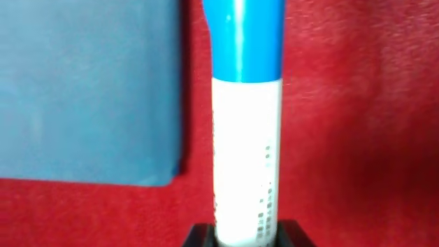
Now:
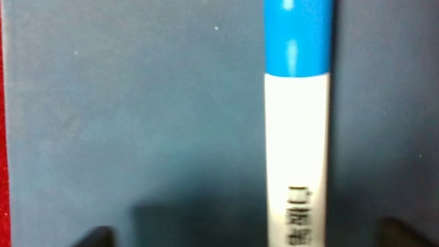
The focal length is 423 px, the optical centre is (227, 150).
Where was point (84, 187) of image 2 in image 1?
out of view
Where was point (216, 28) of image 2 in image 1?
out of view
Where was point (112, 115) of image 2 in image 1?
out of view
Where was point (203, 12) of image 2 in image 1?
out of view
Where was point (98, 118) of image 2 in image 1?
out of view
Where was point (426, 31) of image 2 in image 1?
out of view
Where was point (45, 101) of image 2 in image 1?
out of view
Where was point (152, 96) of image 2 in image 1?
out of view
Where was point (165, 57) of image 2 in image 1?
out of view
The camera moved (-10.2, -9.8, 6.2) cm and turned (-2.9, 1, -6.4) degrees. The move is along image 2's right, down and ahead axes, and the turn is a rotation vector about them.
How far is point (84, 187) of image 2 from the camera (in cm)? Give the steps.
In image 1: out of view, so can't triangulate
Estimated depth ≈ 13.1 cm
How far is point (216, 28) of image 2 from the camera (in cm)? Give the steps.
In image 1: out of view, so can't triangulate
Estimated depth ≈ 11.2 cm
